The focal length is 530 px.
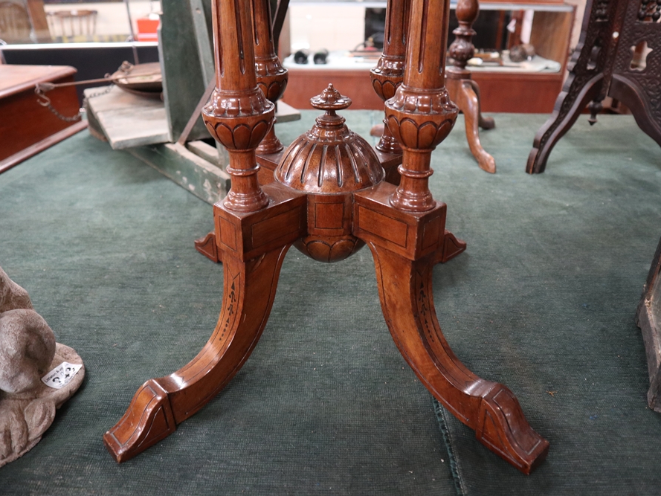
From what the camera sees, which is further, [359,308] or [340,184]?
[359,308]

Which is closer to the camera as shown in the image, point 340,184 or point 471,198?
point 340,184

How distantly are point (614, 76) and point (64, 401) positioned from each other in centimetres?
191

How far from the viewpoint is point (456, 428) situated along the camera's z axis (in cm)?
84

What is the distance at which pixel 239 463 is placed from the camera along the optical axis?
78 cm

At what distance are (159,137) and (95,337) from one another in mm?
858

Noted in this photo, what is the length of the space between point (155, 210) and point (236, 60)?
3.56 feet

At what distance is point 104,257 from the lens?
4.42ft

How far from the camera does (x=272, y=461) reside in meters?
0.78

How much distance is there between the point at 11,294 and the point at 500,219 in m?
1.24

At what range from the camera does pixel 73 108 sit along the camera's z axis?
2.37 metres

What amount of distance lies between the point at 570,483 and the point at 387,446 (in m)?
0.26

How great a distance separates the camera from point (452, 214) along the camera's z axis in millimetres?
1596

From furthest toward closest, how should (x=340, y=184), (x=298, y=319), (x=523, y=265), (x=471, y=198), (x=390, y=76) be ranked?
(x=471, y=198) > (x=523, y=265) > (x=298, y=319) > (x=390, y=76) > (x=340, y=184)

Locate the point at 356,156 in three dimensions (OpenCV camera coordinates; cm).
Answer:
(4, -13, 77)

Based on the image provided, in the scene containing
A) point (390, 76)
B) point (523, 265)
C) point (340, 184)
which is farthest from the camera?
point (523, 265)

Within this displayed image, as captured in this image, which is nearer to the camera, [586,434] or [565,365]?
[586,434]

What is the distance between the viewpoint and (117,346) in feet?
3.36

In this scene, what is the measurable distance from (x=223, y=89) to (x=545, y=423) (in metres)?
0.70

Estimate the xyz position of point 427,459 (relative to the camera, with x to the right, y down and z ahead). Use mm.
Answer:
(145, 313, 787)

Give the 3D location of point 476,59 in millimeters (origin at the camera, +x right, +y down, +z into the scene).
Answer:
(796, -1026, 2876)

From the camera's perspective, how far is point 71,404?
0.89 meters

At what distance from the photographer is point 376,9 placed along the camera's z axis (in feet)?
9.85
